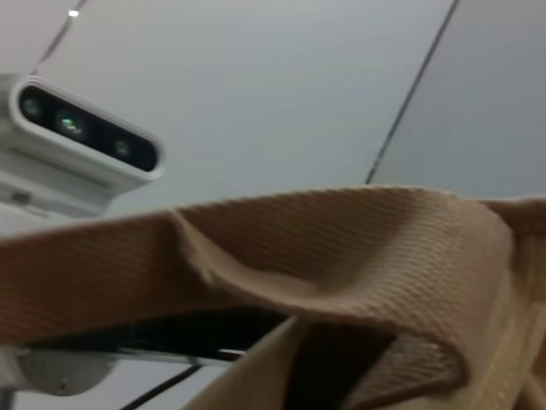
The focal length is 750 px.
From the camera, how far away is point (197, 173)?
82.9 centimetres

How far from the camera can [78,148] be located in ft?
0.950

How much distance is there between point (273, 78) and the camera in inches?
34.26

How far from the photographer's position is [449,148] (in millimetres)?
865

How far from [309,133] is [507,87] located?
0.773ft

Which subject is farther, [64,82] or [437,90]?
[437,90]

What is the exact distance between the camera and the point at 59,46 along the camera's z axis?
0.747 meters

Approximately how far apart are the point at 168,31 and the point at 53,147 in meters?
0.543

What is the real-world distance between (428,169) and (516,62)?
0.159m

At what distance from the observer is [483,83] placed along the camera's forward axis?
87.7 centimetres

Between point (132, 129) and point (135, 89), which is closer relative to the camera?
point (132, 129)

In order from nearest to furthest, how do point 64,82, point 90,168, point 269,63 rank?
point 90,168 → point 64,82 → point 269,63

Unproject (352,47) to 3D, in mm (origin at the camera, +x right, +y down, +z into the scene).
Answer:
(99, -196, 926)

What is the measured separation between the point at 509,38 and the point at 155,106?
427 mm

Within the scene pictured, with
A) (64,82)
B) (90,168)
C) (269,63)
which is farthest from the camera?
(269,63)

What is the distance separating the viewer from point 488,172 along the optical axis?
0.798 metres

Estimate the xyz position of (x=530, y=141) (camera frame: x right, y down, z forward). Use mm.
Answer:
(270, -67, 775)

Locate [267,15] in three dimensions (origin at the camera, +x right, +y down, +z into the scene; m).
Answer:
(-0.006, -0.218, 0.862)

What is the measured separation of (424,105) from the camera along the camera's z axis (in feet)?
3.100

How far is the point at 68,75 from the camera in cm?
75.3

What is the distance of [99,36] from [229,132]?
0.172 metres

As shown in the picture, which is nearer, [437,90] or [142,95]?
[142,95]

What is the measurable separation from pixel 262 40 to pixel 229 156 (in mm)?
140
